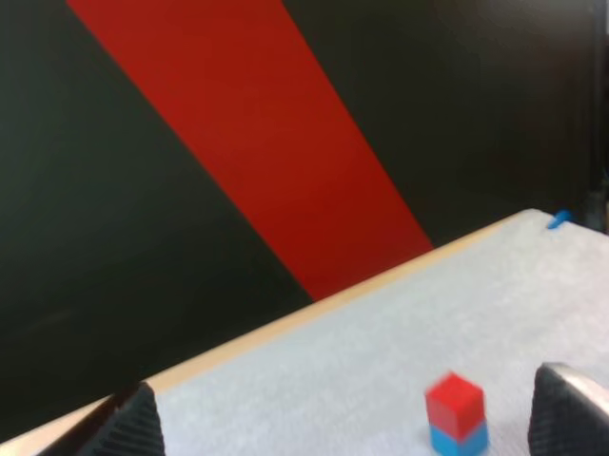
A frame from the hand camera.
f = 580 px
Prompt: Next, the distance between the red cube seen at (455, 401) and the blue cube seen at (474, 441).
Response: approx 5.4 centimetres

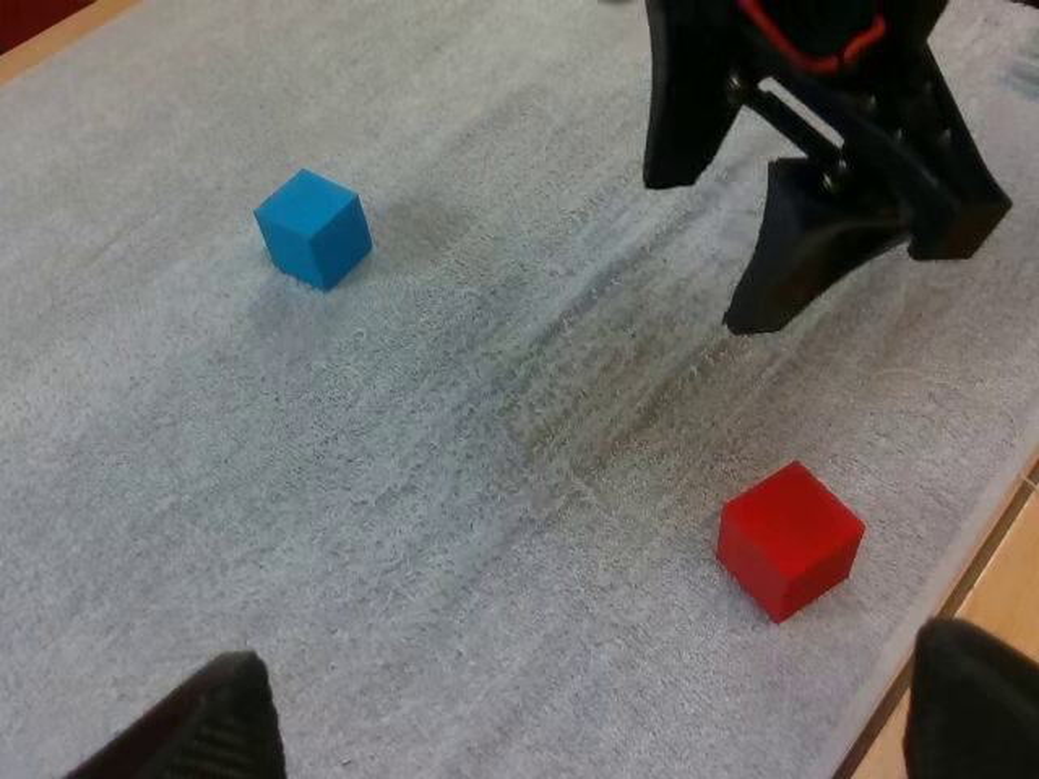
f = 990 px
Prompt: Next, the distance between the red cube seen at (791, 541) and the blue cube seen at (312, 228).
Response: approx 28.5 centimetres

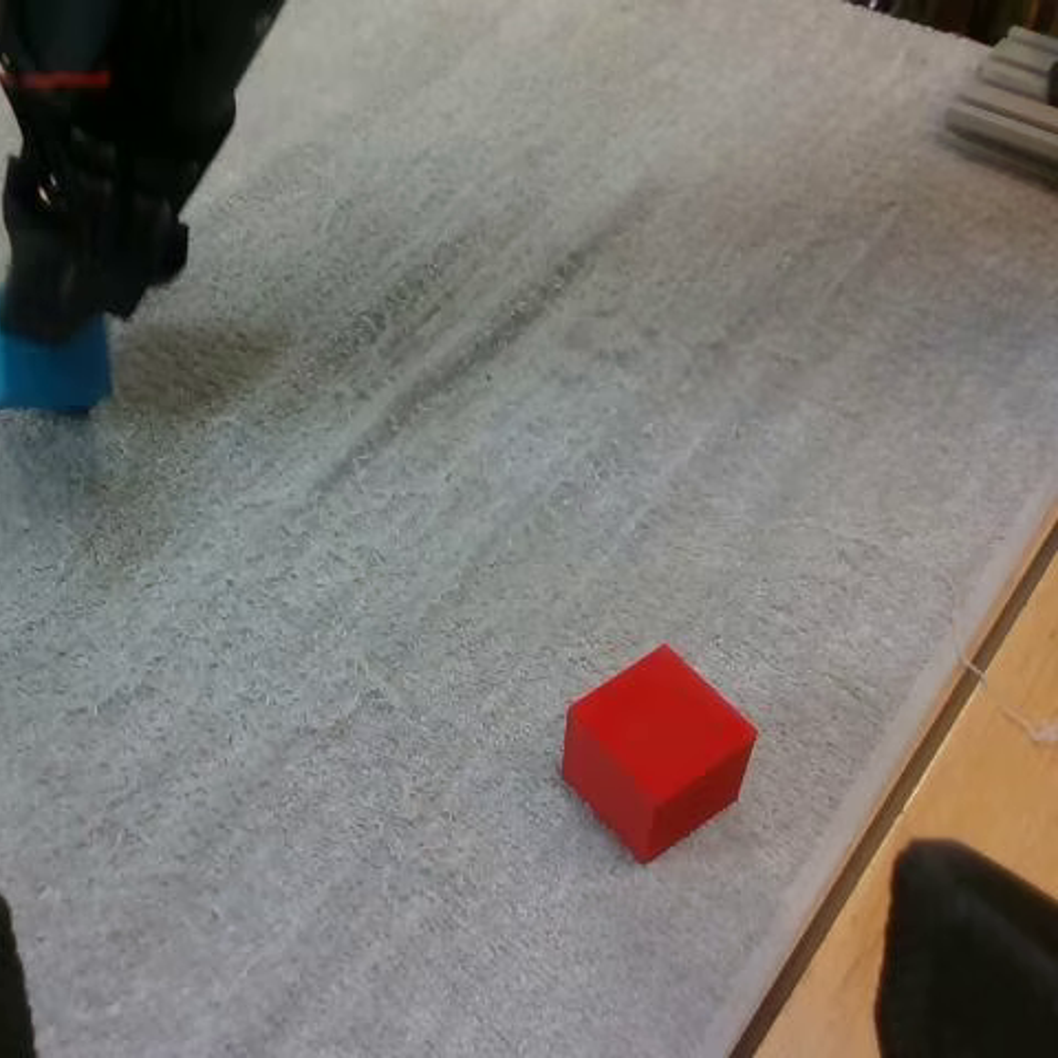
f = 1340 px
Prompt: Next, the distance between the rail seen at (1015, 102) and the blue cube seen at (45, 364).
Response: approx 43.9 centimetres

